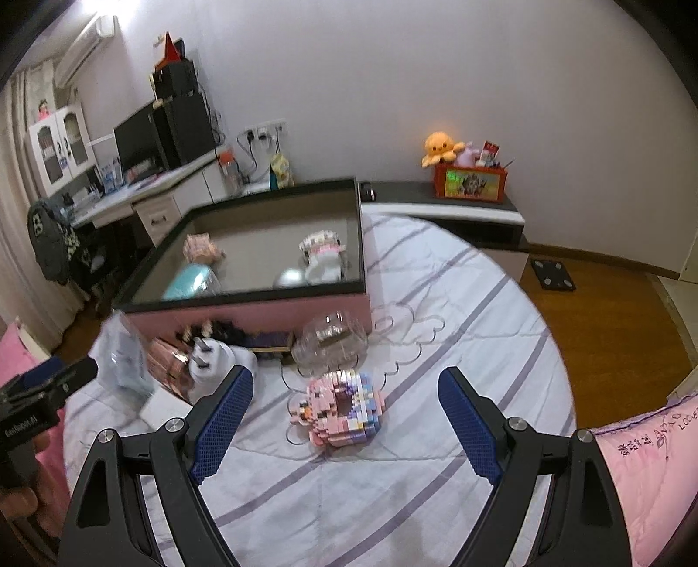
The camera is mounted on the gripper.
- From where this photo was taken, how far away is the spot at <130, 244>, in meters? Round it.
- 1.46 m
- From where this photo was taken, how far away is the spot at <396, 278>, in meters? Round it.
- 0.27 m
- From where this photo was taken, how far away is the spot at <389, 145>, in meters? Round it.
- 1.16 m
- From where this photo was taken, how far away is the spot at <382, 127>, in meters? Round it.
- 1.10 m
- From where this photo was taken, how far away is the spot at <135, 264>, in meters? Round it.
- 1.56 m
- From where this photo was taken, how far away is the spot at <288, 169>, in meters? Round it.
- 1.27 m
